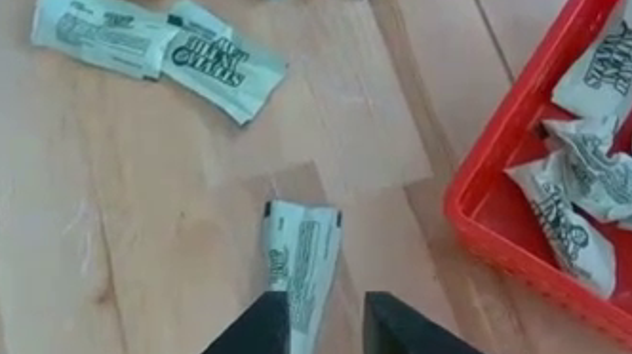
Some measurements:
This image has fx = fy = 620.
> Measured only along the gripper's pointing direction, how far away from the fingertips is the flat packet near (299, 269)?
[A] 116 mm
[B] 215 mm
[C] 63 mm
A
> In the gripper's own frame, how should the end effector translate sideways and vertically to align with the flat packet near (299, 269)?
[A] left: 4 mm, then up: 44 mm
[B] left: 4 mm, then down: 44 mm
B
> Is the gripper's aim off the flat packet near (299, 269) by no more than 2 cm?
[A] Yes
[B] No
B
